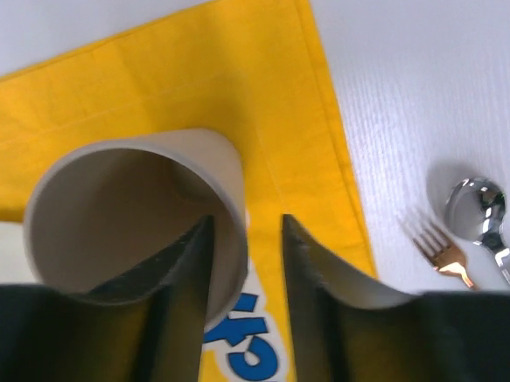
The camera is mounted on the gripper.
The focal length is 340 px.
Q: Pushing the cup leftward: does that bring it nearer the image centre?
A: No.
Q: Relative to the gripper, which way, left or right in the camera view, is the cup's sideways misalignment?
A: Left.
